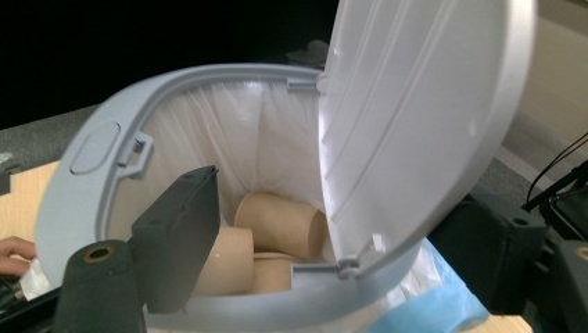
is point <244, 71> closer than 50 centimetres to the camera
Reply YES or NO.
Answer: YES.
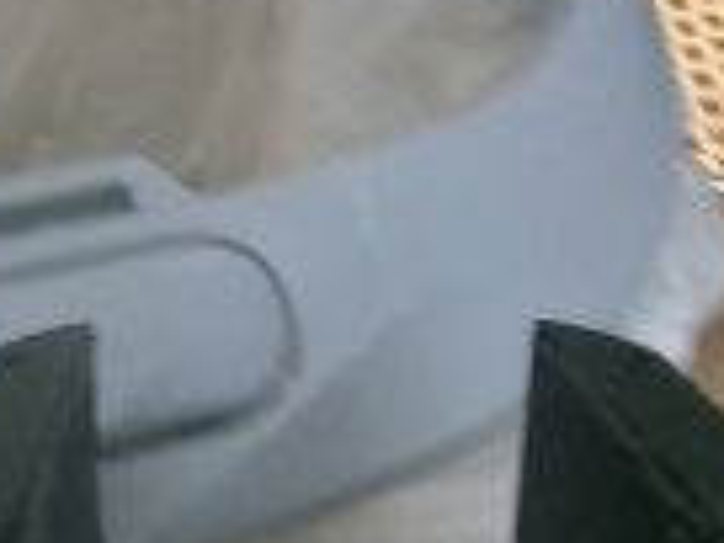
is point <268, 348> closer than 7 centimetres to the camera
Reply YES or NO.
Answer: NO.
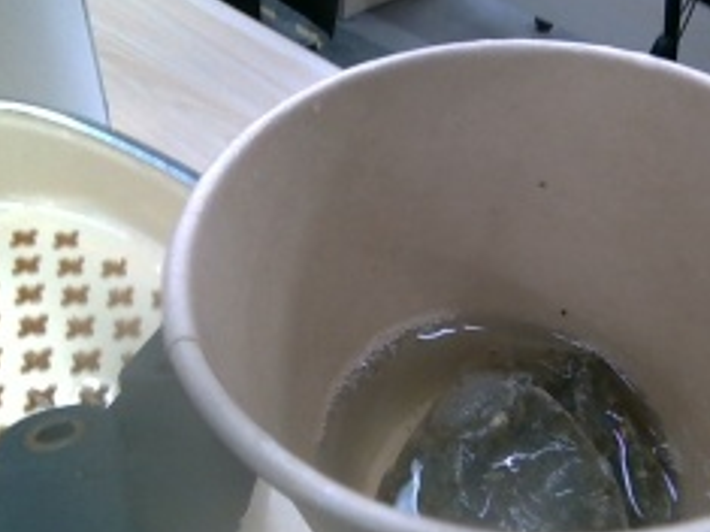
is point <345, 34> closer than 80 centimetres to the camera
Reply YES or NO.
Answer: NO.
